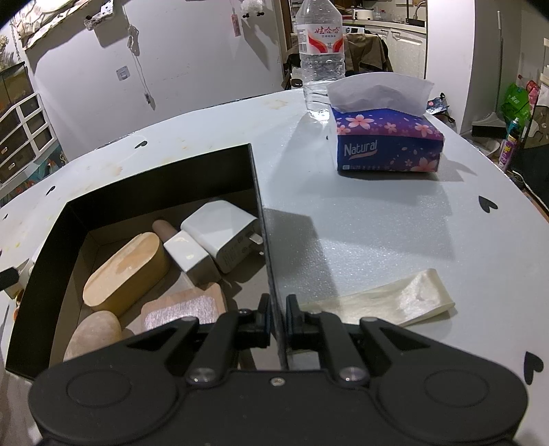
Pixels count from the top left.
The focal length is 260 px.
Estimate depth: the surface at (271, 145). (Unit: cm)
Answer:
32.1 centimeters
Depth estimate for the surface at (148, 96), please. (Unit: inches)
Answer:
33.8 inches
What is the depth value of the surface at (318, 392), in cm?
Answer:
4.9 centimeters
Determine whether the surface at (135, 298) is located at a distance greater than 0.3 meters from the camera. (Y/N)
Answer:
N
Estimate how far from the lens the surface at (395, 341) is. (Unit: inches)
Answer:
2.9 inches
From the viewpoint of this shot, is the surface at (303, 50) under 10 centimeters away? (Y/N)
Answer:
N
